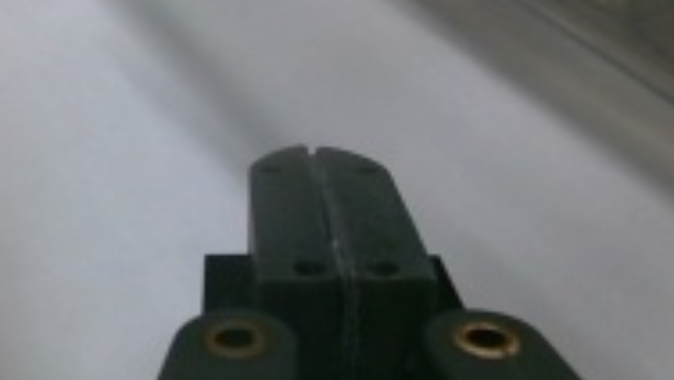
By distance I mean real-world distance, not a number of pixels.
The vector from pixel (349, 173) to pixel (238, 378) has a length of 4.5 centimeters.
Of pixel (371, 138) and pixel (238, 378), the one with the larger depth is pixel (371, 138).
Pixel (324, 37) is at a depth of 22.5 centimeters.
